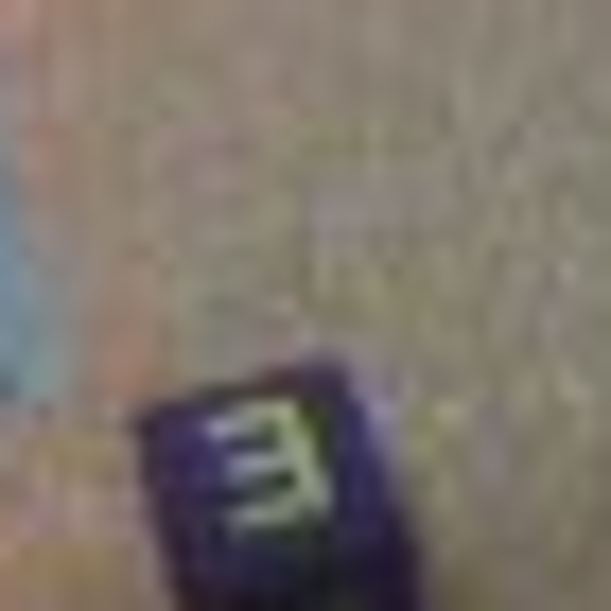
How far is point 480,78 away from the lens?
0.376 meters

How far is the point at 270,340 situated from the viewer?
0.333 metres

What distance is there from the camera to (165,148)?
0.368 metres

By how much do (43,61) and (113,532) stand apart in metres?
0.121

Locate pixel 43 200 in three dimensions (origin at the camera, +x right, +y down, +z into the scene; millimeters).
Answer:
(-50, -20, 360)

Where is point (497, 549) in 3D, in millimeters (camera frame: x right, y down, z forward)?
(31, 40, 299)

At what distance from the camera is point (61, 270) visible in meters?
0.348

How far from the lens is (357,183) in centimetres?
35.8

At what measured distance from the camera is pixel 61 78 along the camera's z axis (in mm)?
384

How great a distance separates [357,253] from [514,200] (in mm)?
33

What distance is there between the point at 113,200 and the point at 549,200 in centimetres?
8.4

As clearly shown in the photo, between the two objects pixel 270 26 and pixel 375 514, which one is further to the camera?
pixel 270 26

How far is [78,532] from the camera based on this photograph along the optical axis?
0.308m

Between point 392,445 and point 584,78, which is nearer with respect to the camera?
point 392,445

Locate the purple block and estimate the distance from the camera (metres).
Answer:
(270, 532), 0.264 metres

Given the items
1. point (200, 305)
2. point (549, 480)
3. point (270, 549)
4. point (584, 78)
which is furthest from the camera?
point (584, 78)

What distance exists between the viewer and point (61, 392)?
32.8 cm
